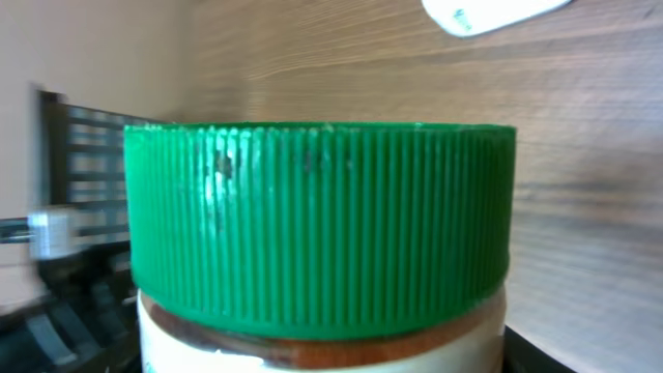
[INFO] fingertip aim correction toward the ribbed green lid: Left by 0.1 cm, up by 4.4 cm.
